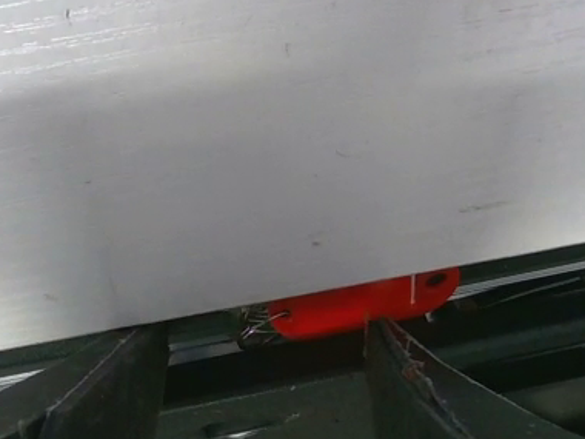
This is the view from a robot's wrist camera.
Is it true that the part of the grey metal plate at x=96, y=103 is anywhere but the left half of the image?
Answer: no
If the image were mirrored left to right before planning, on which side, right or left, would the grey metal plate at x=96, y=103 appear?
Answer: right
